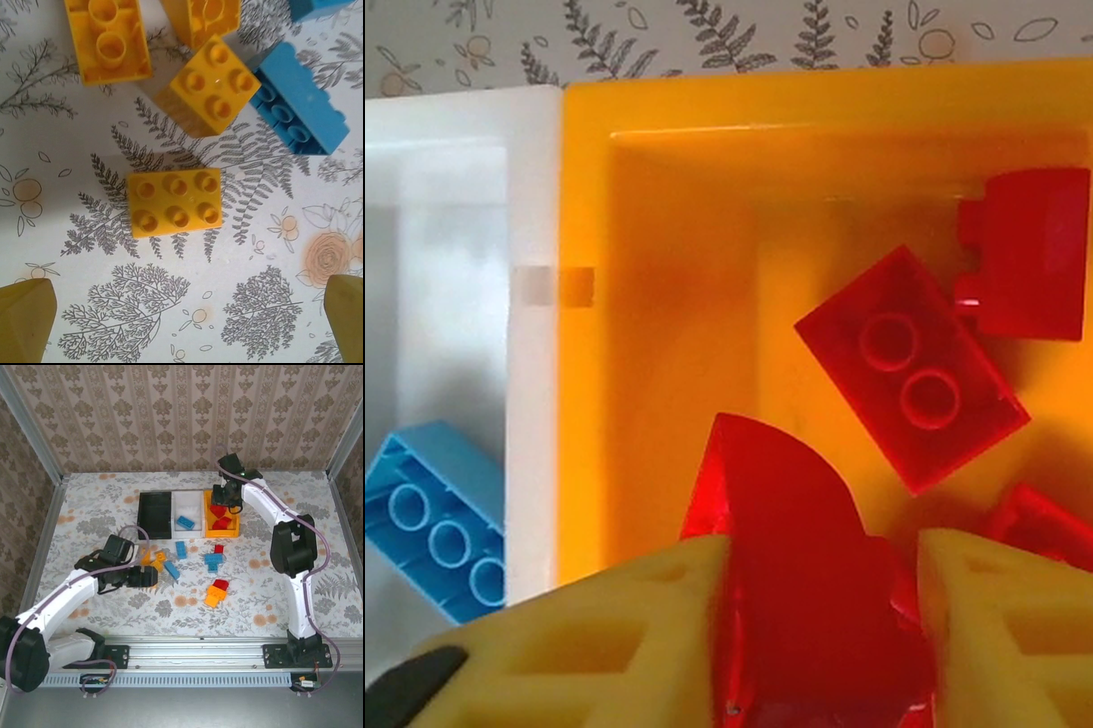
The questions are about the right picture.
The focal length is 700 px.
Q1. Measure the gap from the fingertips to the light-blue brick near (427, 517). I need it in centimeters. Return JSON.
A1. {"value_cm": 14.7}

